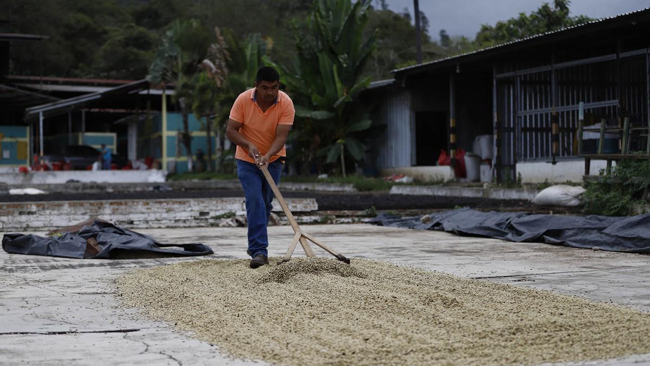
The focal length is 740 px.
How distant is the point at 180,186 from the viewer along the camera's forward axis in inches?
856

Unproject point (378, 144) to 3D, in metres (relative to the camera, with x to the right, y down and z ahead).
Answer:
(1.67, -1.20, 22.88)

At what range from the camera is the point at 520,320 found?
3137 mm

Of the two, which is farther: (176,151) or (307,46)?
(176,151)

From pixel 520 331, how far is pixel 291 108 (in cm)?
288

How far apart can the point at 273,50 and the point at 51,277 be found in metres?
32.0

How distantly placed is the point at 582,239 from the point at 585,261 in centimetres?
130

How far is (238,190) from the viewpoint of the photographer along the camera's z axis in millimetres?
17422

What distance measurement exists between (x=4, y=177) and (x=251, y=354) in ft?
69.6

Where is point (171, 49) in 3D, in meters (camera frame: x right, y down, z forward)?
(-5.84, -5.11, 28.11)

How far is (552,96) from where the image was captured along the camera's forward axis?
1470 cm

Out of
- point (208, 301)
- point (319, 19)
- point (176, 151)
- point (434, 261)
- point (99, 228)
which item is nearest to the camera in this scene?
point (208, 301)

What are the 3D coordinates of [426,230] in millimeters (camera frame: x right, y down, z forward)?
(1221, 576, 8898)

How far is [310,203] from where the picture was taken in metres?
10.5

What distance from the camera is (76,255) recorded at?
631 centimetres

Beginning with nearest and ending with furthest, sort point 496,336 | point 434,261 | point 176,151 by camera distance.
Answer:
1. point 496,336
2. point 434,261
3. point 176,151

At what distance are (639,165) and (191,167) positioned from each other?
21.4m

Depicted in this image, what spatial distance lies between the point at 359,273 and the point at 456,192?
10.6 m

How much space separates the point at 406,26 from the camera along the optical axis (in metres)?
43.3

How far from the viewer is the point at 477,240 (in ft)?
24.6

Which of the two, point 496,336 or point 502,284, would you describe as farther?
point 502,284

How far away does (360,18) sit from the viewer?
786 inches
